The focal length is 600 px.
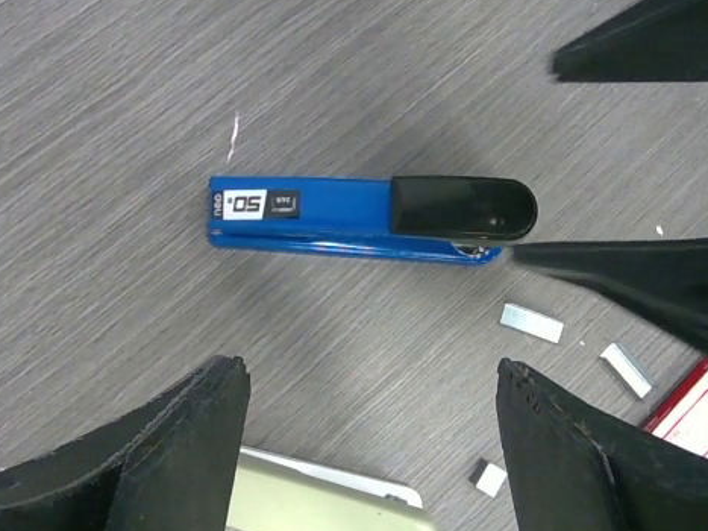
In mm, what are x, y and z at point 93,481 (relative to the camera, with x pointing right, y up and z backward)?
(-33, -27, -74)

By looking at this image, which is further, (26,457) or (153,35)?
(153,35)

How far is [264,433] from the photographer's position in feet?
0.96

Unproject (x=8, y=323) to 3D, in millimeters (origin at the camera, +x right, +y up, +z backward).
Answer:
(-160, -27, -281)

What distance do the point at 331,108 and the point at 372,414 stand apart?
15.8 centimetres

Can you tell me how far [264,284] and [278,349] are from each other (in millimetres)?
33

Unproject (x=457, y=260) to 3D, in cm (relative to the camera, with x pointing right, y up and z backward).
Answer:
(5.3, 0.3, -30.3)

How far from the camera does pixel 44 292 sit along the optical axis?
284 millimetres

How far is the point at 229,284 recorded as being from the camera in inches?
11.66

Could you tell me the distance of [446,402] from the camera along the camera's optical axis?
0.31 meters

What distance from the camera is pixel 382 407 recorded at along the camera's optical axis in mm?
302

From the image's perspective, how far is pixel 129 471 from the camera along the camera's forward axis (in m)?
0.08

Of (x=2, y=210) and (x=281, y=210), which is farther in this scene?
(x=2, y=210)

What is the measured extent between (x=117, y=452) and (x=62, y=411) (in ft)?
0.73

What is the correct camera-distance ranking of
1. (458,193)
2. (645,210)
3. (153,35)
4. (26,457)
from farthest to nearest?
(645,210), (153,35), (26,457), (458,193)

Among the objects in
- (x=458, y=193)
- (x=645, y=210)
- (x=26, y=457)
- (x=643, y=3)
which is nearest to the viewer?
(x=643, y=3)

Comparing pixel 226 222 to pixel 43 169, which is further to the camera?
pixel 43 169

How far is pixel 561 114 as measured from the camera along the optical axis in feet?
1.08

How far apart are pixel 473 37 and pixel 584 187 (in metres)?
0.10

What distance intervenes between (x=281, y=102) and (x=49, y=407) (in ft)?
0.60

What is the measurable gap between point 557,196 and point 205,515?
267 millimetres

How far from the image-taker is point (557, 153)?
326 millimetres

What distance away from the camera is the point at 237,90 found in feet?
1.00
